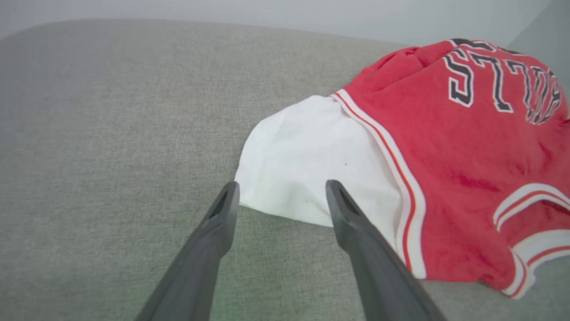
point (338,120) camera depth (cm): 19
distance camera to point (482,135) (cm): 18
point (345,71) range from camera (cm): 26
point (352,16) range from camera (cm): 42
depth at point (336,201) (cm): 9
